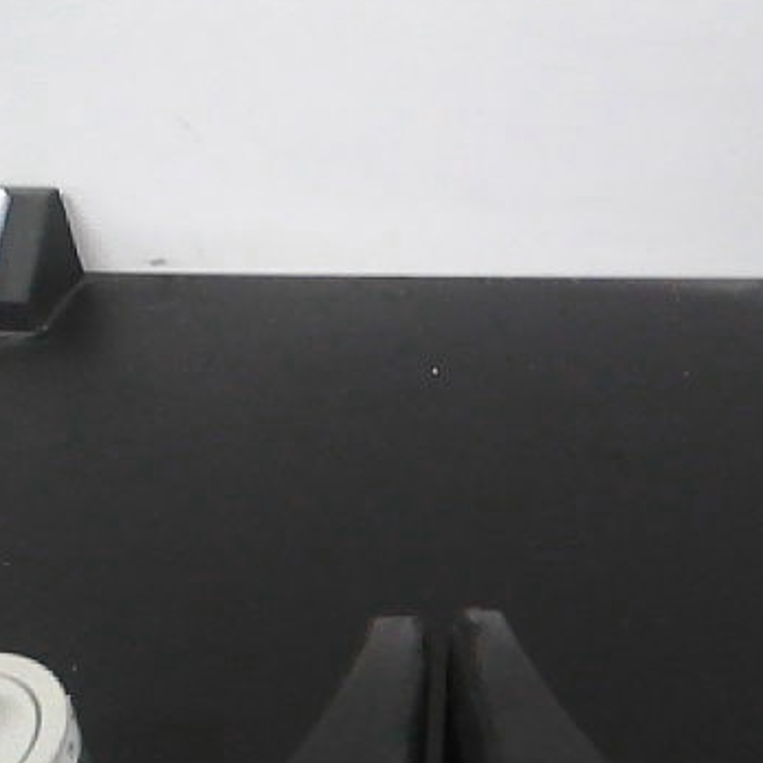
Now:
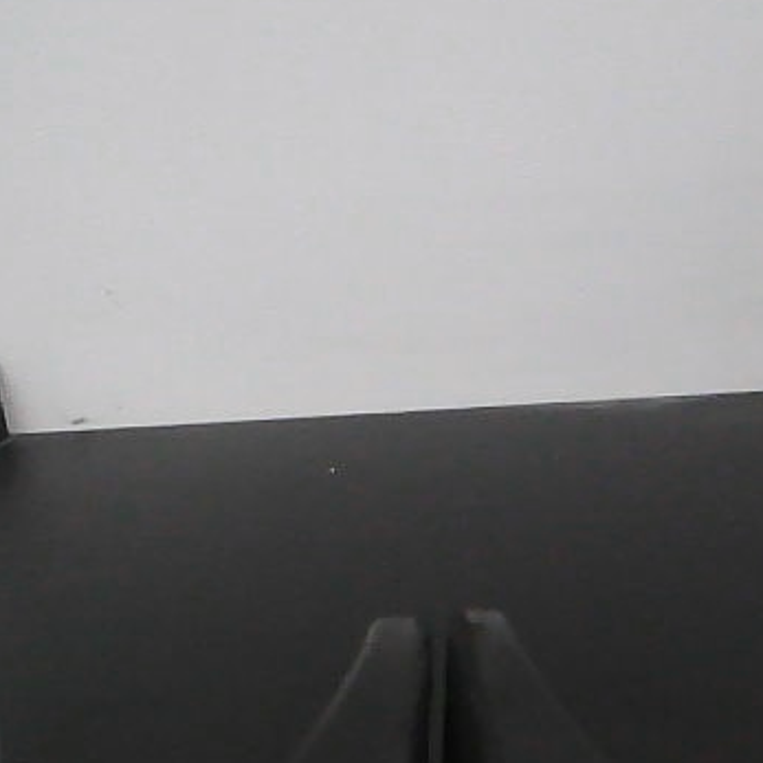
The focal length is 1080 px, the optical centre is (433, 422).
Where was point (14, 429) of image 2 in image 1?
[89, 268]
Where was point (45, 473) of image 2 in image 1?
[125, 342]
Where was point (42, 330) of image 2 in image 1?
[115, 164]
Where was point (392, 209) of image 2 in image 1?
[519, 50]
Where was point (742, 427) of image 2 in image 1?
out of view
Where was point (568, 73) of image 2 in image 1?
out of view
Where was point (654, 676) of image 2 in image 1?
out of view
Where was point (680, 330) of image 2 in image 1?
out of view
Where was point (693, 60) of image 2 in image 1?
out of view
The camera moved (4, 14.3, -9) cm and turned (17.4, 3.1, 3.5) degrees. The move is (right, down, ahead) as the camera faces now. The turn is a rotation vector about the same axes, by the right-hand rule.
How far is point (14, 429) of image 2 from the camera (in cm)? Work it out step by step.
Match in image 1: (89, 268)
Lens distortion: small
Without the rotation = (89, 268) rotated by (-17.4, -3.1, -3.5) degrees = (22, 623)
Parallax in y = 623 - 429 = 194 px
Pixels from centre = 623 - 422 = 201 px
Depth = (focal length × move down - pixels from centre × move ahead) / parallax = (1080 × 14.3 - 201 × (-9)) / 194 = (15444 - (-1809)) / 194 = 17253 / 194 = 88.9 cm
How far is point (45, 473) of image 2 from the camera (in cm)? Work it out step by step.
Match in image 1: (125, 342)
Lens distortion: small
Without the rotation = (125, 342) rotated by (-17.4, -3.1, -3.5) degrees = (57, 698)
Parallax in y = 698 - 473 = 225 px
Pixels from centre = 698 - 422 = 276 px
Depth = (focal length × move down - pixels from centre × move ahead) / parallax = (1080 × 14.3 - 276 × (-9)) / 225 = (15444 - (-2484)) / 225 = 17928 / 225 = 79.7 cm
